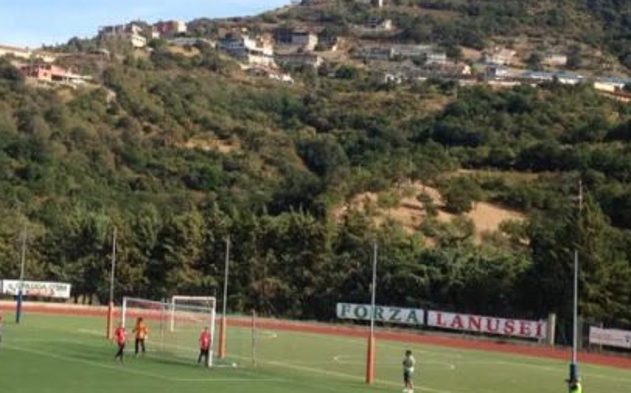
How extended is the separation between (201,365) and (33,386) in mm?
11350

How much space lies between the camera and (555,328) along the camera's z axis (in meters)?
70.7

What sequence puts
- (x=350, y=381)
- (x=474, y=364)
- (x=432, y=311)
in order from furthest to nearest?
(x=432, y=311) → (x=474, y=364) → (x=350, y=381)

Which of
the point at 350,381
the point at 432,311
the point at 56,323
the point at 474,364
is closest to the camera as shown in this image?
the point at 350,381

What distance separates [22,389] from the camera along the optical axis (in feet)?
104

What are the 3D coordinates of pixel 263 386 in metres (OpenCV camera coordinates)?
(-1.71, 6.22, 37.15)

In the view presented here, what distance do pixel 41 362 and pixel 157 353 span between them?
7.94 metres

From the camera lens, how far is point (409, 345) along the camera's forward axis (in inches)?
2578

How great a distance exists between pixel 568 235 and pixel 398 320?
44.2 feet

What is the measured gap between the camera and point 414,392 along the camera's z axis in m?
38.4

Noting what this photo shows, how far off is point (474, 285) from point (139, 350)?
3679 centimetres

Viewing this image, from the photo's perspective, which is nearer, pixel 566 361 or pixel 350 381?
pixel 350 381

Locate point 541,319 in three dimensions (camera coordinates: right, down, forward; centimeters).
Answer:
(1412, 771, 7267)

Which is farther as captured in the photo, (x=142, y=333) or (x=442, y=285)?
(x=442, y=285)

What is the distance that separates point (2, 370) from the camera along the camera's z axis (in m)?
36.4

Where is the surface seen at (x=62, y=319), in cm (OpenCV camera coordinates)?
(-1599, 780, 7083)

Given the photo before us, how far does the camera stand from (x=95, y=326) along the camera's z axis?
212 ft

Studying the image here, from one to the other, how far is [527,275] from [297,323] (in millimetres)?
16001

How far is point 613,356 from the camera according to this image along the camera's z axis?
64.2 m

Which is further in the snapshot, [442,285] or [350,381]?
[442,285]

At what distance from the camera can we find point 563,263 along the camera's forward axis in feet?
237

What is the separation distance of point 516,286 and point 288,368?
111 ft

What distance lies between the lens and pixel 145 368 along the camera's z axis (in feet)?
133
